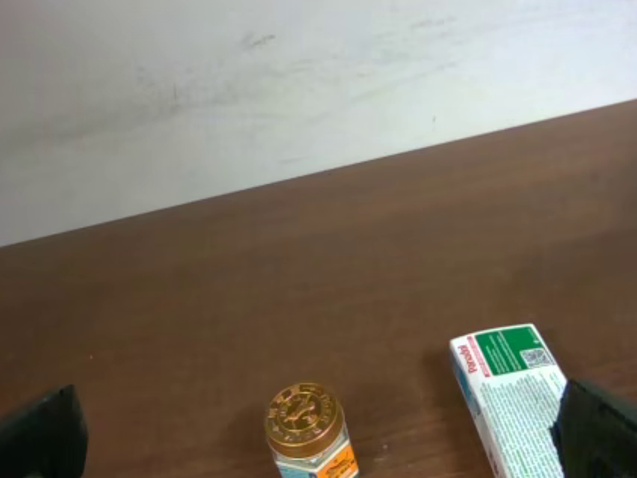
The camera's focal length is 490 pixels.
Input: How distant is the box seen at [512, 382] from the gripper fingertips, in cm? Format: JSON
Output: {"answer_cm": 20}
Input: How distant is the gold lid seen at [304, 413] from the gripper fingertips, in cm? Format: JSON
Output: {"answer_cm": 16}
